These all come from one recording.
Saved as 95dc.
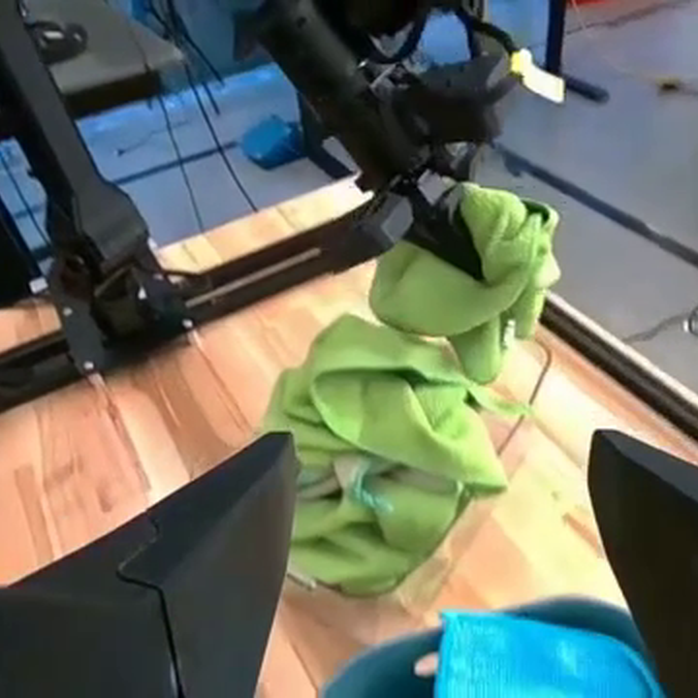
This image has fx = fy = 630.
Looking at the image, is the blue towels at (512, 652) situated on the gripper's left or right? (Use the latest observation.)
right
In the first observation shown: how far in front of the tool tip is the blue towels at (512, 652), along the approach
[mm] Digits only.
146
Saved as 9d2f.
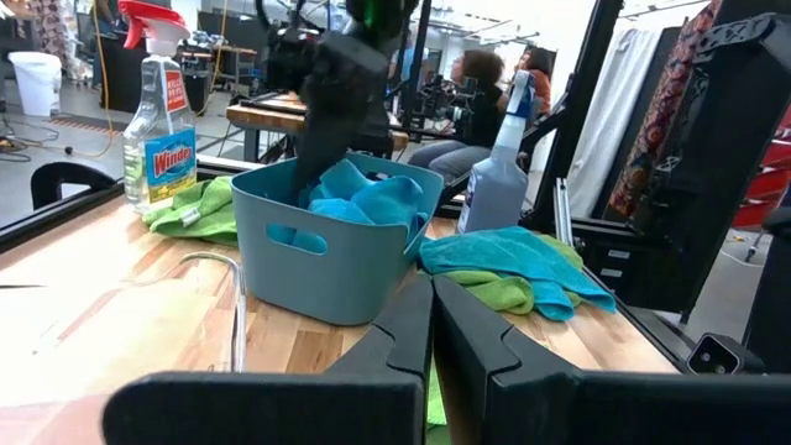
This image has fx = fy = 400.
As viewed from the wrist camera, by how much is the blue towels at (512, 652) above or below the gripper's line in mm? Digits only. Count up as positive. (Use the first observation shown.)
-198
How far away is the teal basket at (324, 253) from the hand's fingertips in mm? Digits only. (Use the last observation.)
275
